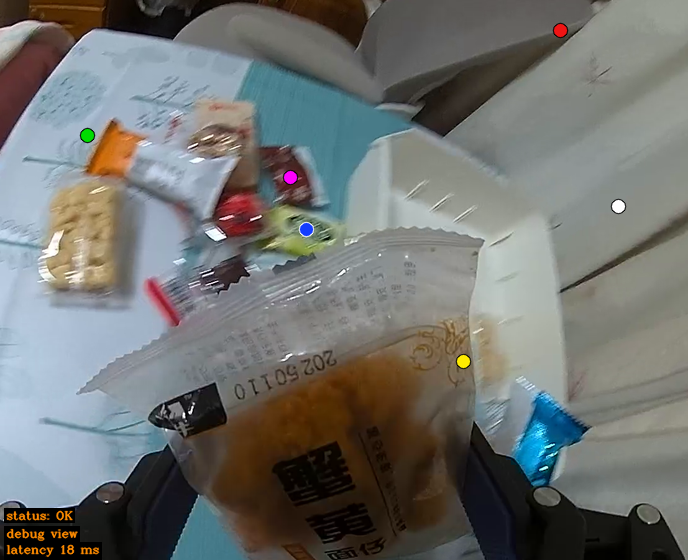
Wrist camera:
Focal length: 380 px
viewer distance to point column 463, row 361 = 8.7 cm
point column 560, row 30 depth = 37.6 cm
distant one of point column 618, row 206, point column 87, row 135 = point column 618, row 206
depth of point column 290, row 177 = 35.8 cm
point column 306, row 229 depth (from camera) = 34.3 cm
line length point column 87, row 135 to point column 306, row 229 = 23.5 cm
